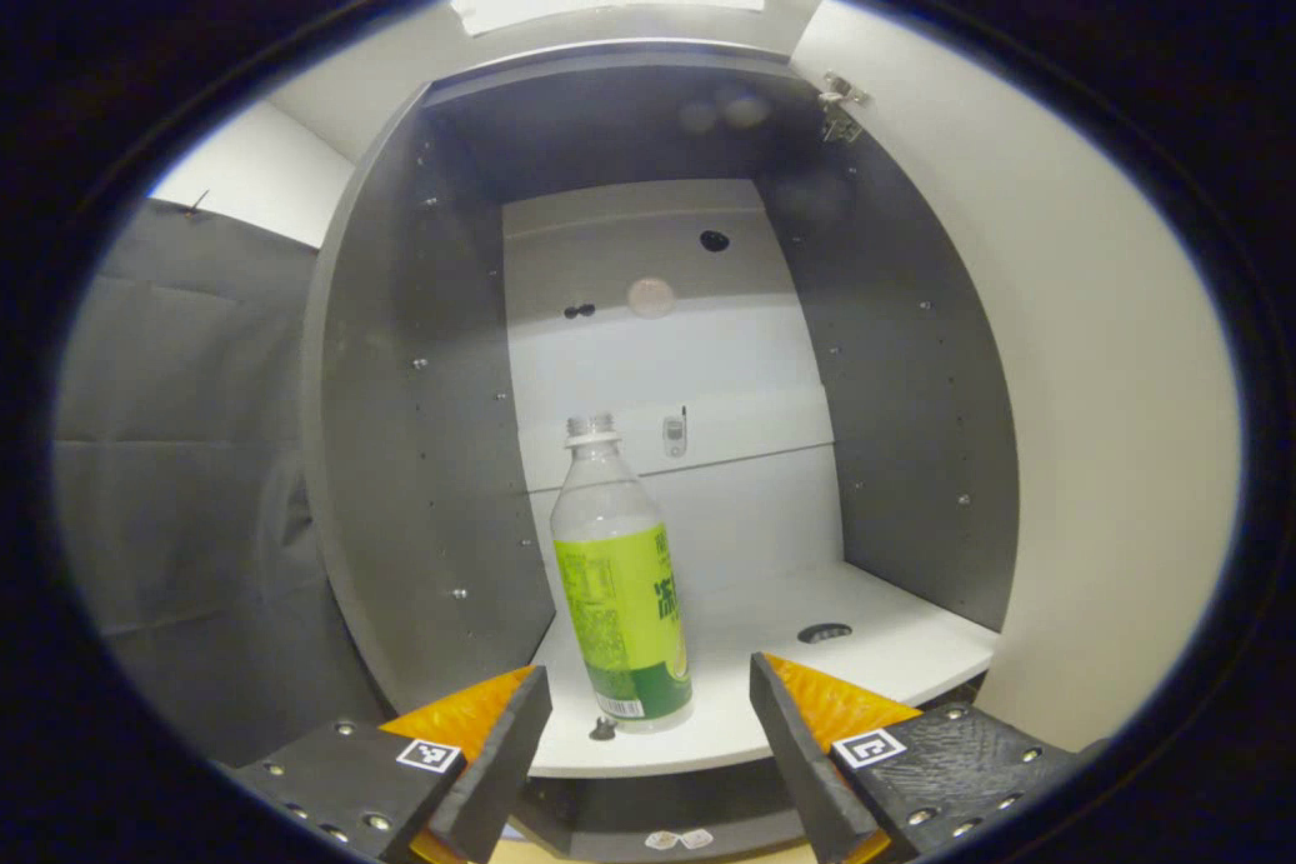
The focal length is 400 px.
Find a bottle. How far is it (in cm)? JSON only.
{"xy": [611, 539], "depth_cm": 19.0}
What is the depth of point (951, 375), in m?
0.22
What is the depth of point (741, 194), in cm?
46.1
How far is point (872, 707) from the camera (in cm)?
7.8
